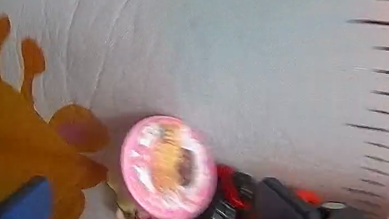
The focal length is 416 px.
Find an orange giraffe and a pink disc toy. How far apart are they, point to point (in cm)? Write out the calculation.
Orange giraffe: at (13, 132), depth ≈ 33.1 cm
Pink disc toy: at (167, 166), depth ≈ 21.7 cm
Difference across the image ≈ 12.4 cm
Depth difference = 33.1 - 21.7 = 11.4 cm
Total distance = √(difference across the image² + depth difference²) = √(12.4² + 11.4²) = 16.8 cm
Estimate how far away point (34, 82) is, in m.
0.285
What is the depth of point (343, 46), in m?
0.159
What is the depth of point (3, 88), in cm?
31.0
